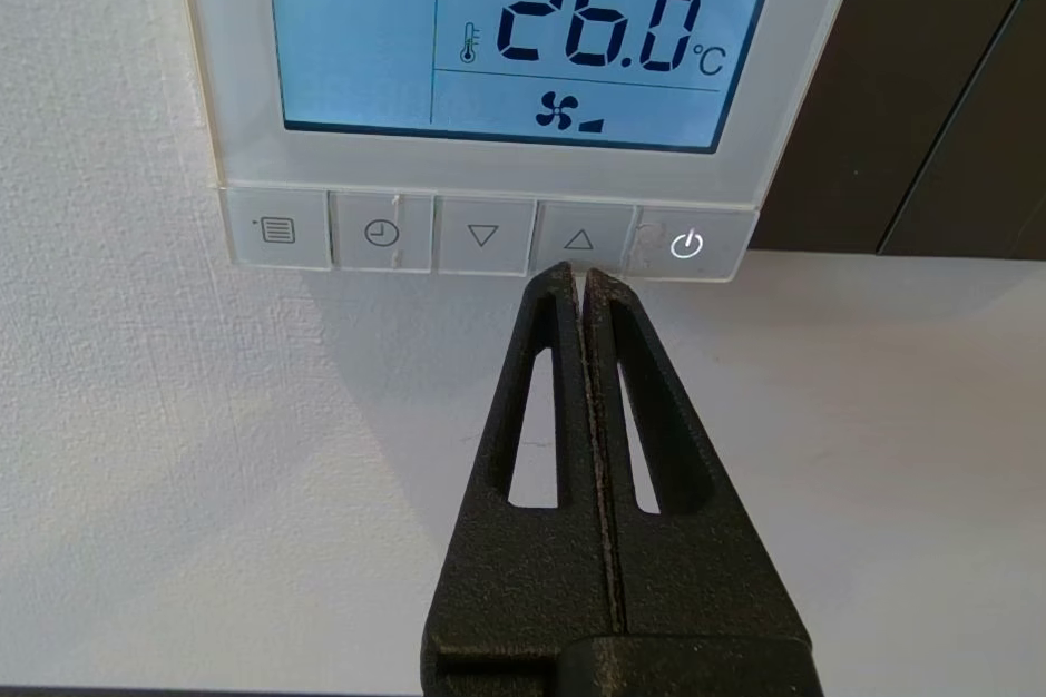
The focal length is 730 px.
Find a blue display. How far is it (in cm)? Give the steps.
Position in the image: (491, 21)
Opposite edges: (275, 27), (754, 27)
Size in the image = 754 - 275 = 479 px
Real size ≈ 6.3 cm
Distance from the camera = focal length · real size / size in the image = 730 · 6.3 / 479 = 9.6 cm
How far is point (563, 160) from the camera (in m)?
0.107
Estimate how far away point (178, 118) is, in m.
0.116
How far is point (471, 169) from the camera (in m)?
0.106
